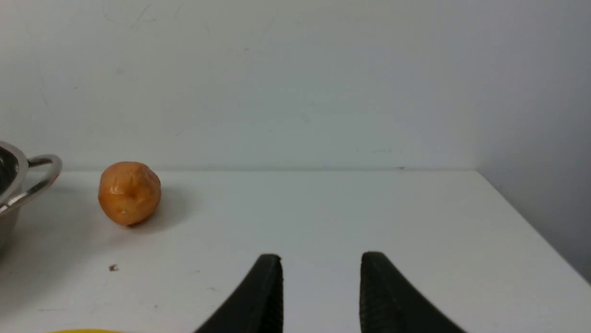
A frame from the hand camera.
The spot at pixel 134,14 has a depth from the camera of 51 cm.
The spot at pixel 389,88 is at a depth of 54 cm.
The vector from the spot at pixel 278,224 to the spot at pixel 81,251 has a length of 20 cm.
The spot at pixel 19,262 sits 42 cm from the camera.
The distance between the lens and the spot at pixel 410,91 is 55 cm.
